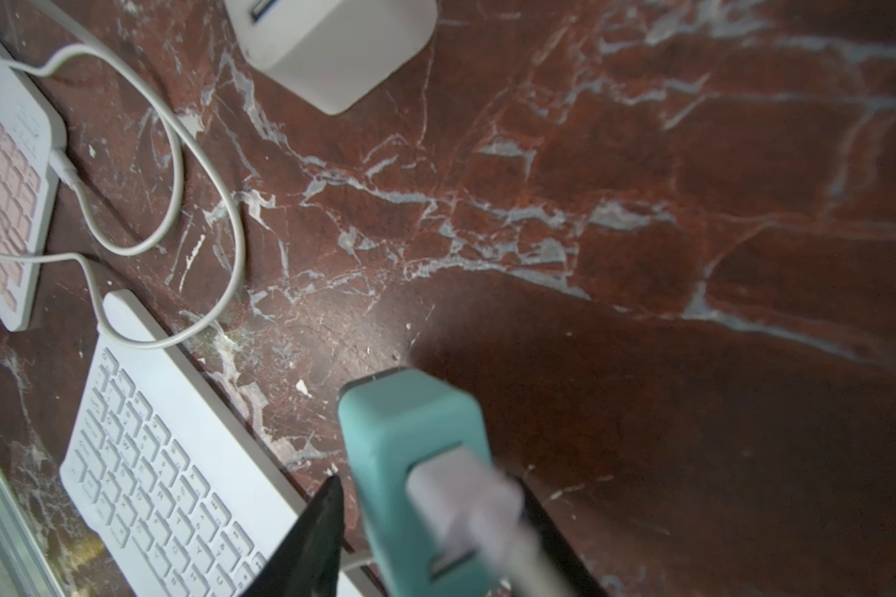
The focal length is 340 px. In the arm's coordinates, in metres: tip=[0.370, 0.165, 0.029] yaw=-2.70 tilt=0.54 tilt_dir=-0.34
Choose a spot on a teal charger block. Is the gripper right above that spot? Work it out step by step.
Teal charger block: pixel (406, 416)
Where the gripper would land: (422, 490)
Offset right in the image ≈ 0.005 m (as if seen from straight overhead; perspective puts the point's pixel left of the landing spot)
Offset up in the image ≈ 0.030 m
Image right, in the arm's axes = (cos(yaw), sin(yaw)) = (cos(-2.70), sin(-2.70)) = (-0.904, -0.427)
Image up, in the arm's axes = (-sin(yaw), cos(yaw)) = (0.427, -0.904)
Move = offset right × image right + offset up × image up = 0.005 × (-0.904, -0.427) + 0.030 × (0.427, -0.904) = (0.008, -0.029) m
Goal = tip + move = (0.370, 0.165) + (0.008, -0.029) = (0.378, 0.136) m
Distance to move = √(0.008² + (-0.029)²) = 0.030 m
Lined up (within 0.02 m)? 0.030 ≥ 0.02, so no
